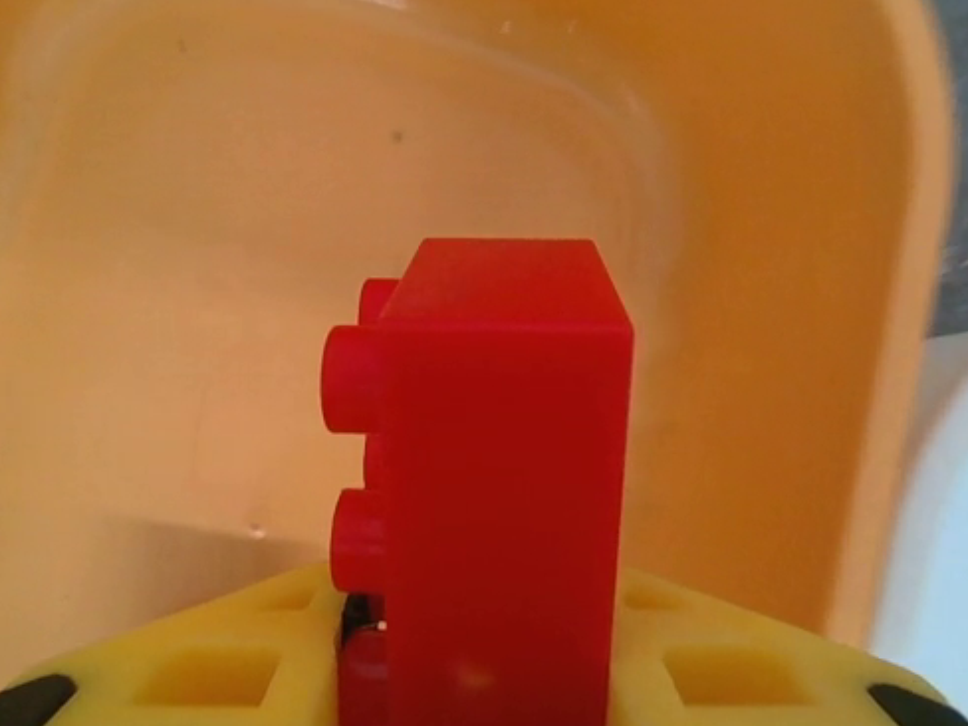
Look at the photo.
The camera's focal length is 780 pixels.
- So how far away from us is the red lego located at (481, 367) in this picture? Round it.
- 2 inches.
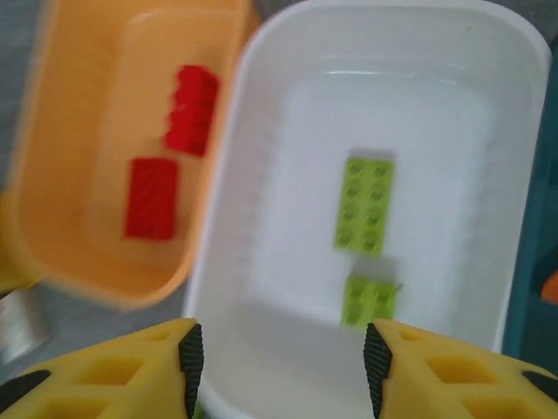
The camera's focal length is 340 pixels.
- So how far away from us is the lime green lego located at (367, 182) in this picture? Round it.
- 9 inches.
